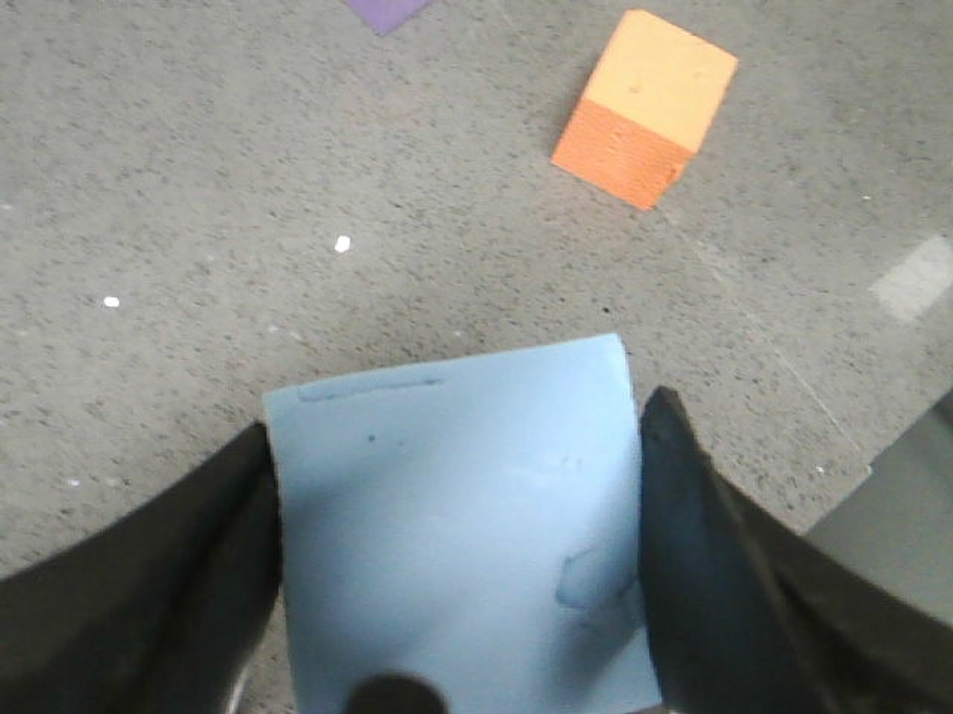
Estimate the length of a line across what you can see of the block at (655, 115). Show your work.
True size ≈ 5.9 cm
Opposite edges: (588, 82), (702, 139)
Size in pixels = √((702 − 588)² + (139 − 82)²) = 127 px
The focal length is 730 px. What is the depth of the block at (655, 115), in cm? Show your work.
Distance = focal length × true size / size in pixels = 730 × 5.9 / 127 = 33.9 cm
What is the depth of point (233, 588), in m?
0.091
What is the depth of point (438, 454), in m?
0.107
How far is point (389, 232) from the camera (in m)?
0.366
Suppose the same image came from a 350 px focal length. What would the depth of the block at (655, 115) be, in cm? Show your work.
Distance = focal length × true size / size in pixels = 350 × 5.9 / 127 = 16.3 cm
